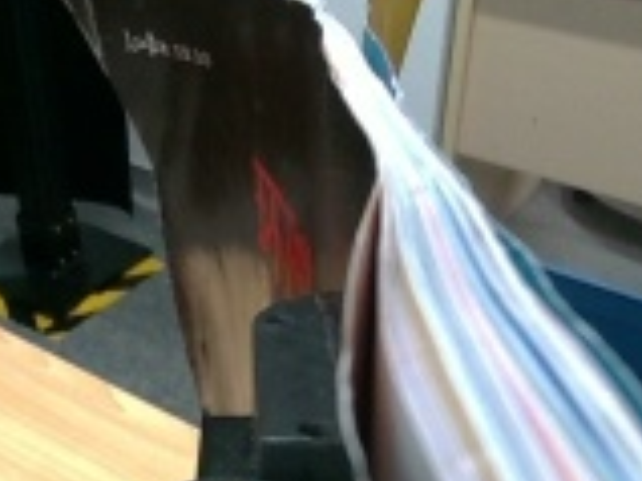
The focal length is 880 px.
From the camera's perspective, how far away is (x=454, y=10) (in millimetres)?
1496

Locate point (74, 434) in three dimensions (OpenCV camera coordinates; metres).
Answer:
(-0.179, 0.141, 0.617)

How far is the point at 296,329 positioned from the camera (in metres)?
0.100

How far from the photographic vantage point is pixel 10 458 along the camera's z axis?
1.950 ft

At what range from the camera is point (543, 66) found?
1.464 meters

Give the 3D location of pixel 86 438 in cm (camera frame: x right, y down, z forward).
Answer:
(-16.9, 14.3, 61.5)

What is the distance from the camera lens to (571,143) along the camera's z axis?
4.910 feet

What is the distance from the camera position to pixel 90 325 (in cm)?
171.3

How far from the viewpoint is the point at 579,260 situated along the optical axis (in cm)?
188.7

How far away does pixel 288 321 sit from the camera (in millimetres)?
102

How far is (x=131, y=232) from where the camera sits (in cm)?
197.2

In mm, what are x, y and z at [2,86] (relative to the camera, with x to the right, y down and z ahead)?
(-612, -292, 1669)
